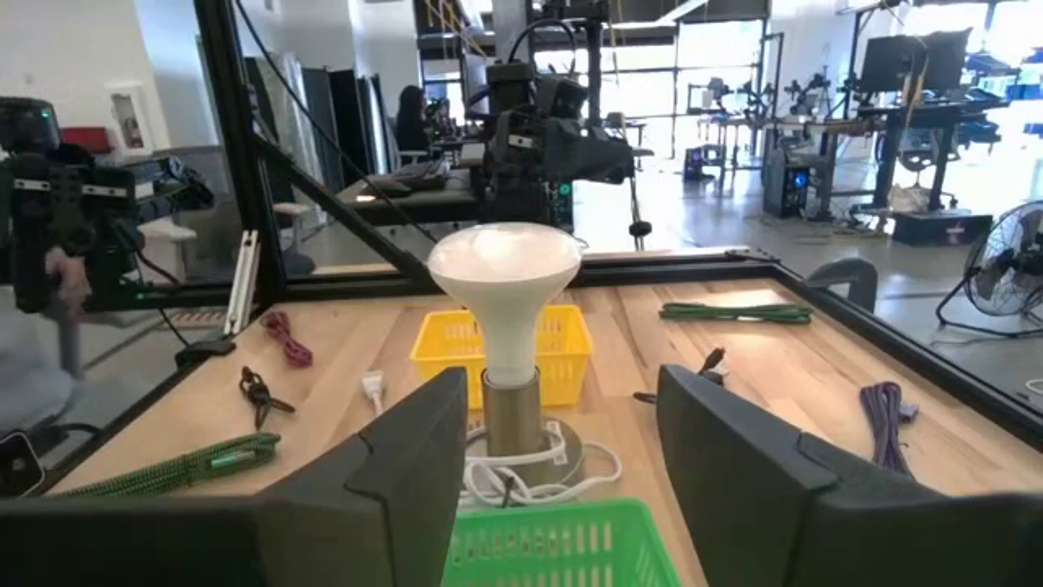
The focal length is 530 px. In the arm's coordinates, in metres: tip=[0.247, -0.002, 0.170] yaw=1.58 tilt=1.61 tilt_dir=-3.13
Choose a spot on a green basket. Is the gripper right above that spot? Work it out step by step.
Green basket: pixel (589, 545)
Going straight down, the gripper lands: below the picture
Error right in the picture ≈ 0.019 m
Error up in the picture ≈ 0.119 m
Picture right, in the arm's axes = (cos(yaw), sin(yaw)) = (cos(1.58), sin(1.58)) = (-0.009, 1.000)
Picture up, in the arm's axes = (-sin(yaw), cos(yaw)) = (-1.000, -0.009)
Move = error right * picture right + error up * picture up = 0.019 * (-0.009, 1.000) + 0.119 * (-1.000, -0.009) = (-0.119, 0.018) m
Goal = tip + move = (0.247, -0.002) + (-0.119, 0.018) = (0.128, 0.016) m
Distance to move = sqrt((-0.119)^2 + 0.018^2) = 0.120 m
Lined up (within 0.02 m)? 0.120 >= 0.02, so no
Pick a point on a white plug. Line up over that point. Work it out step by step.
White plug: pixel (375, 377)
Going straight down, the gripper lands: below the picture
Error right in the picture ≈ -0.152 m
Error up in the picture ≈ 0.348 m
Picture right, in the arm's axes = (cos(yaw), sin(yaw)) = (cos(1.58), sin(1.58)) = (-0.009, 1.000)
Picture up, in the arm's axes = (-sin(yaw), cos(yaw)) = (-1.000, -0.009)
Move = error right * picture right + error up * picture up = -0.152 * (-0.009, 1.000) + 0.348 * (-1.000, -0.009) = (-0.347, -0.155) m
Goal = tip + move = (0.247, -0.002) + (-0.347, -0.155) = (-0.100, -0.157) m
Distance to move = sqrt((-0.347)^2 + (-0.155)^2) = 0.380 m
Already lined up (within 0.02 m)? 0.380 >= 0.02, so no
